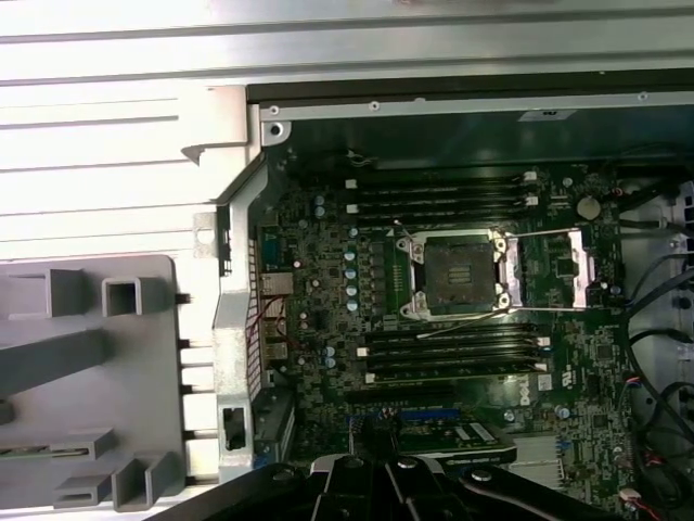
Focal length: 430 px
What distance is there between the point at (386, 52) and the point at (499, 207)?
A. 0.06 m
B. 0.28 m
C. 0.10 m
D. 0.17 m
D
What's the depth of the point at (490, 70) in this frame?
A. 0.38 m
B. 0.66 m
A
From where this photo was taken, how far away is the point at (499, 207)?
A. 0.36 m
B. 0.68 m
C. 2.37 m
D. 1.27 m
A
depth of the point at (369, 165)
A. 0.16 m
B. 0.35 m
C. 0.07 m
B
